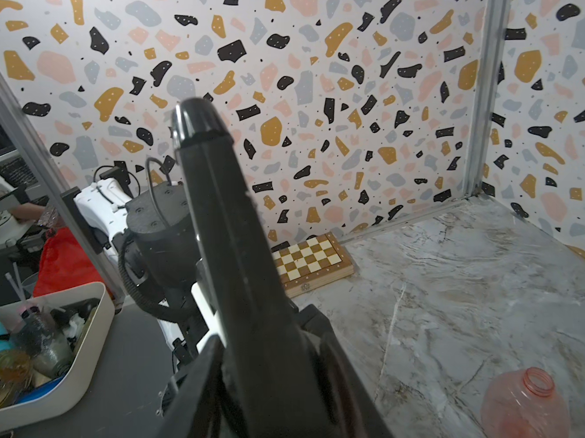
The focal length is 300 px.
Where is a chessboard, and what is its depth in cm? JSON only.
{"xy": [311, 263], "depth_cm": 70.2}
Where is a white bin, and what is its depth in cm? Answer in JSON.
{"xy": [27, 412], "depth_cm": 52.3}
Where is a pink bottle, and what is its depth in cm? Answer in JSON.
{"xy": [525, 416], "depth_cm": 35.6}
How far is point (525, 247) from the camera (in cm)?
65.2
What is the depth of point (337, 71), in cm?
67.3
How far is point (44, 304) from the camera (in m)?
0.701
